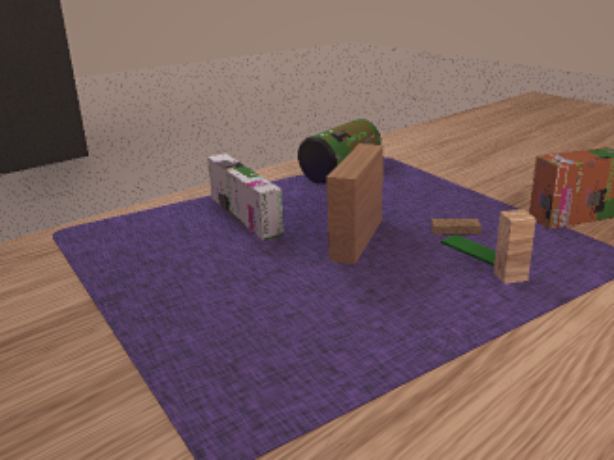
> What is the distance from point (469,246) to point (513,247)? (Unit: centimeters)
8.7
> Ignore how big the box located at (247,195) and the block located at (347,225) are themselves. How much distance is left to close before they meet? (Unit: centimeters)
6.6
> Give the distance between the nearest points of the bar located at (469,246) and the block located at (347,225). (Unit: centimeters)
7.7
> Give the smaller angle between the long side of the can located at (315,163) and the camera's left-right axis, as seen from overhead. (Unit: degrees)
52
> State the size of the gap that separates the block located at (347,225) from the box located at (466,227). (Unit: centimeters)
5.9
